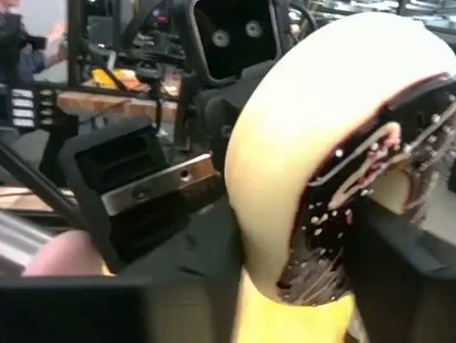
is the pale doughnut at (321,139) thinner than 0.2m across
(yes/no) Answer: yes
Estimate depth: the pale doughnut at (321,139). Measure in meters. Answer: 0.070m
